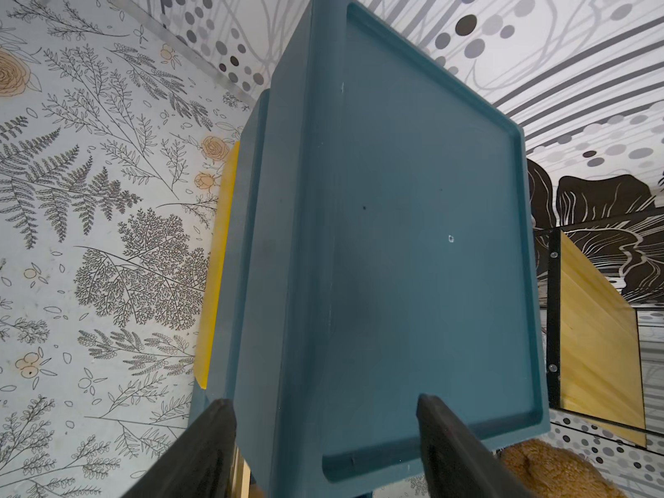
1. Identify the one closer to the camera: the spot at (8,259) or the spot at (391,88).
spot at (391,88)
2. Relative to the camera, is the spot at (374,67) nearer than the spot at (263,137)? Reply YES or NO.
YES.
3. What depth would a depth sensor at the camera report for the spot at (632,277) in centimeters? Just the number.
47.6
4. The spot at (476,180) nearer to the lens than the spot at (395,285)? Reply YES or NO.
NO.
